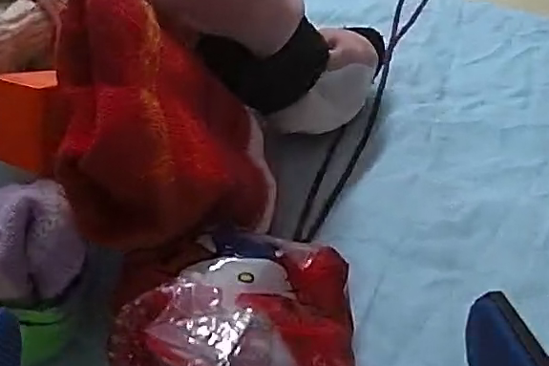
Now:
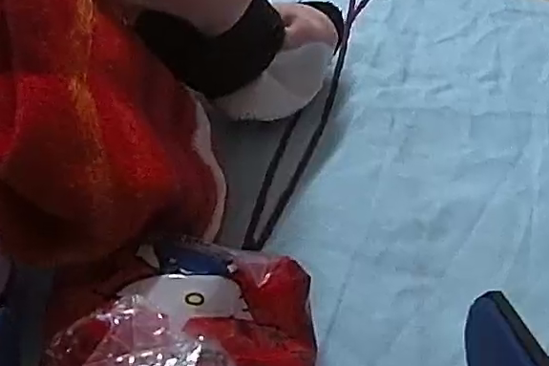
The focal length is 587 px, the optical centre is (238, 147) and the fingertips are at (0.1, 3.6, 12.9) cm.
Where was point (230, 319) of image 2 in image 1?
[276, 296]
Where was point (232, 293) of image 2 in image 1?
[278, 275]
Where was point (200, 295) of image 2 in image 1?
[251, 274]
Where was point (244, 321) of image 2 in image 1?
[289, 299]
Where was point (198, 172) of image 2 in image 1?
[251, 173]
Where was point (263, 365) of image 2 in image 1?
[304, 338]
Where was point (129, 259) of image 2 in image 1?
[190, 245]
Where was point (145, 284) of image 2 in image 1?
[203, 265]
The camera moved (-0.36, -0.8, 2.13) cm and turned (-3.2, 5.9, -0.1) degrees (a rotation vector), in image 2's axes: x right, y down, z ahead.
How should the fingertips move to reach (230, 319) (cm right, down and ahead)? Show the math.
In image 1: (276, 296)
Lens distortion: small
Without the rotation = (276, 296) rotated by (3.2, -5.9, 0.1) degrees = (215, 261)
Disparity in y = 261 - 319 = -58 px
Pixels from centre = 261 - 147 = 114 px
Depth = (focal length * move down - pixels from centre * move ahead) / disparity = (587 * (-0.8) - 114 * 2.13) / (-58) = (-469.6 - 242.82) / (-58) = -712.42 / (-58) = 12.3 cm
Right of the camera = (x - centre x) * depth / focal length = (230 - 238) * 12.3 / 587 = -0.2 cm
Down from the camera = (y - centre y) * depth / focal length = (319 - 147) * 12.3 / 587 = 3.6 cm
From the fingertips = (right, down, depth) - fingertips = (-0.2, 3.6, 12.3) - (0.1, 3.6, 12.9) = (-0.3, 0.0, -0.6) cm
Would closing now pinch that exact spot? yes
